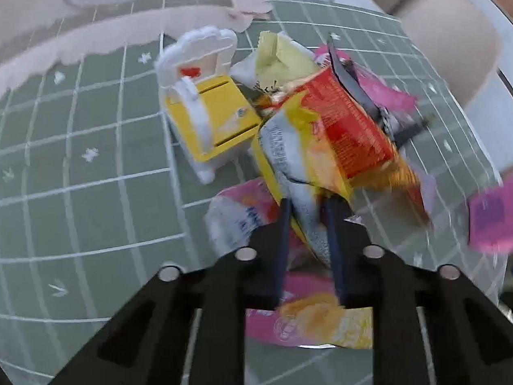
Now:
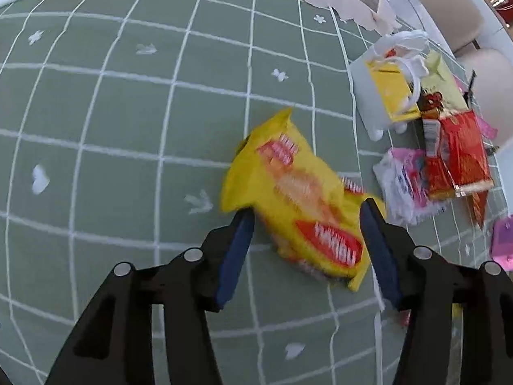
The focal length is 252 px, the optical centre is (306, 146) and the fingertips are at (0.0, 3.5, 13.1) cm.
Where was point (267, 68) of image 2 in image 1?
[78, 152]
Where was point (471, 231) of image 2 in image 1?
[421, 233]
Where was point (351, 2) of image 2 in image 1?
[196, 13]
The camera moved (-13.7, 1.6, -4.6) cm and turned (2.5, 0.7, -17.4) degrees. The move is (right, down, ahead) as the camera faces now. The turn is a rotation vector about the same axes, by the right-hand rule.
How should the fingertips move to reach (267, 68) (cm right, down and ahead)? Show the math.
Match in image 1: (78, 152)
Lens distortion: too large to triangulate
Depth ≈ 17.7 cm
Right of the camera ≈ -2.9 cm
Down from the camera ≈ -5.8 cm
From the fingertips = (right, down, depth) - fingertips = (-2.9, -5.8, 17.7) - (0.0, 3.5, 13.1) = (-2.9, -9.3, 4.6) cm
Between the fingers? no
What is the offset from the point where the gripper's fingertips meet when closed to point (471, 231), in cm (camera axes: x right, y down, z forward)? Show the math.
Match in image 1: (421, 233)
Lens distortion: too large to triangulate
Depth ≈ 26.6 cm
Right of the camera ≈ 21.9 cm
Down from the camera ≈ 11.2 cm
From the fingertips = (right, down, depth) - fingertips = (21.9, 11.2, 26.6) - (0.0, 3.5, 13.1) = (21.9, 7.7, 13.5) cm
Between the fingers? no
